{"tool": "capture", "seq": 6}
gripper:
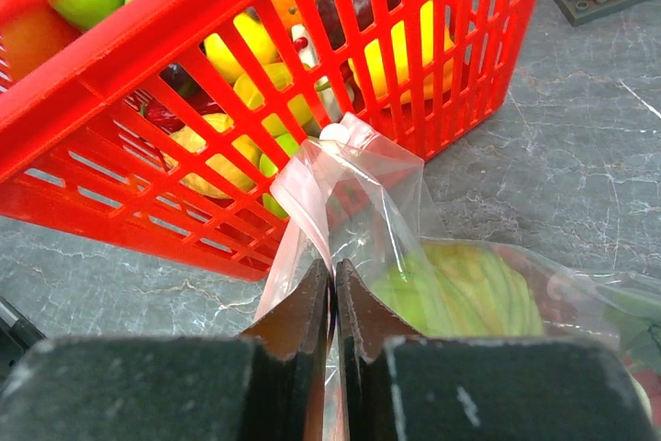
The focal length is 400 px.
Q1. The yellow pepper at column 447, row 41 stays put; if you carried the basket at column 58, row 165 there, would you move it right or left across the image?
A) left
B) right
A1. B

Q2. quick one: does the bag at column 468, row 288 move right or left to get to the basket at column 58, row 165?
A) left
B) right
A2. A

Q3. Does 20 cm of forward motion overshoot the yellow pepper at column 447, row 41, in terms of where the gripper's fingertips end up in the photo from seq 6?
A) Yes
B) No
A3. A

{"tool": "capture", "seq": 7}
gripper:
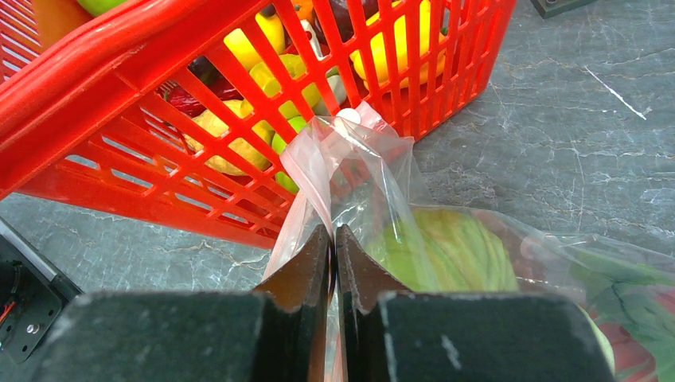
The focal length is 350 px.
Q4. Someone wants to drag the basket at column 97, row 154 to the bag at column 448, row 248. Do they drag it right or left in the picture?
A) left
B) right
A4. B

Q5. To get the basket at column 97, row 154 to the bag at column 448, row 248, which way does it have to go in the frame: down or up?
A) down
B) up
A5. A

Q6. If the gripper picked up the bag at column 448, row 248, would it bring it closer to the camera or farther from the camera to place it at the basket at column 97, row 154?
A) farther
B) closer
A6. B

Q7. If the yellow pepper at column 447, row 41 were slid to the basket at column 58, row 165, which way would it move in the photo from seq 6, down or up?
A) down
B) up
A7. A

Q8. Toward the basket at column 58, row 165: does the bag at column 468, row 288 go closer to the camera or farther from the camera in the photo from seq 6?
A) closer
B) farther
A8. A

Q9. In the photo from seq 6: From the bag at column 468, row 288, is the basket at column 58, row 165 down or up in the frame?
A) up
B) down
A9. A

